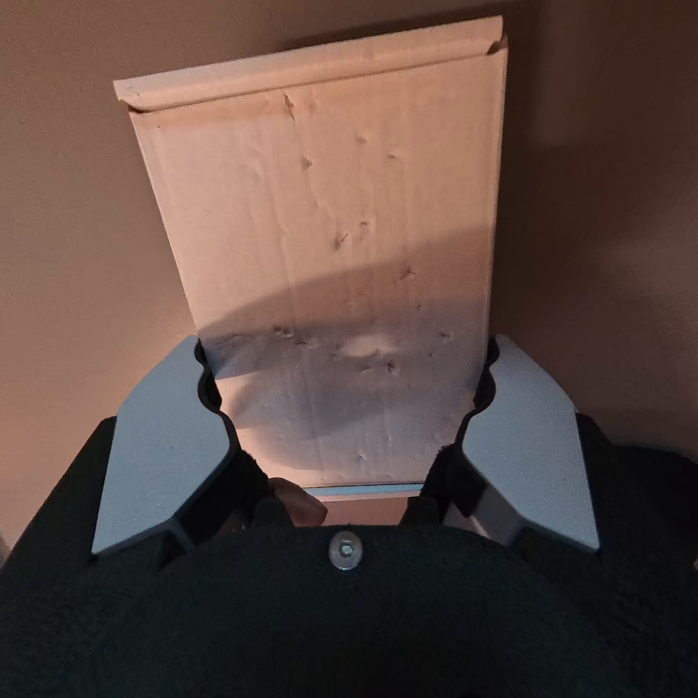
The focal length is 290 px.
(1) I want to know how far the surface at (163, 314) is from the camera.
A. 614 millimetres B. 175 millimetres C. 328 millimetres D. 1150 millimetres
Solution: B.
(2) Does the surface at (648, 4) appear closer to the camera than the surface at (71, 436) in this picture?
A. No B. Yes
Solution: B.
(3) Work out how far the surface at (71, 436) is from the surface at (549, 528).
A. 299 millimetres B. 141 millimetres
Solution: A.
(4) closer to camera: the surface at (382, 398) or the surface at (549, 528)?
A. the surface at (382, 398) B. the surface at (549, 528)
Solution: B.
(5) If you measured straight from the surface at (648, 4) to the surface at (628, 631) with a ruler, what would you get?
A. 193 millimetres B. 403 millimetres C. 279 millimetres D. 134 millimetres
Solution: A.
(6) What distance is the surface at (628, 631) from the camera at?
A. 44 millimetres B. 30 millimetres
Solution: A.
